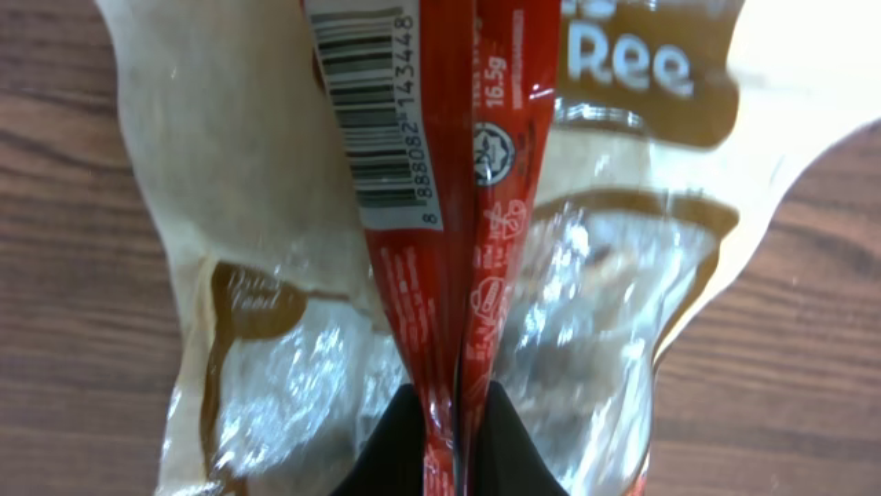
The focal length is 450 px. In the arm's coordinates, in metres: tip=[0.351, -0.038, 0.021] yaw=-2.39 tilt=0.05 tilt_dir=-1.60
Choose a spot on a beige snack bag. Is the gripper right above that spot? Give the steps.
Beige snack bag: pixel (717, 88)
Going straight down, the gripper lands at: (434, 329)
Error right in the image ≈ 0.051 m
Error up in the image ≈ 0.065 m
Image right, in the arm's axes = (cos(yaw), sin(yaw)) = (cos(-2.39), sin(-2.39)) = (-0.731, -0.683)
Image up, in the arm's axes = (-sin(yaw), cos(yaw)) = (0.683, -0.731)
Move = error right × image right + error up × image up = 0.051 × (-0.731, -0.683) + 0.065 × (0.683, -0.731) = (0.007, -0.082) m
New position = tip + move = (0.351, -0.038) + (0.007, -0.082) = (0.358, -0.120) m
Distance to move = √(0.007² + (-0.082)²) = 0.082 m
Lined up (within 0.02 m)? 0.082 ≥ 0.02, so no
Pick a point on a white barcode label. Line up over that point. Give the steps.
White barcode label: pixel (380, 146)
Going straight down, the gripper lands at: (434, 329)
Error right in the image ≈ -0.010 m
Error up in the image ≈ 0.056 m
Image right, in the arm's axes = (cos(yaw), sin(yaw)) = (cos(-2.39), sin(-2.39)) = (-0.731, -0.683)
Image up, in the arm's axes = (-sin(yaw), cos(yaw)) = (0.683, -0.731)
Move = error right × image right + error up × image up = -0.010 × (-0.731, -0.683) + 0.056 × (0.683, -0.731) = (0.046, -0.034) m
New position = tip + move = (0.351, -0.038) + (0.046, -0.034) = (0.397, -0.072) m
Distance to move = √(0.046² + (-0.034)²) = 0.057 m
Lined up already (within 0.02 m)? 0.057 ≥ 0.02, so no
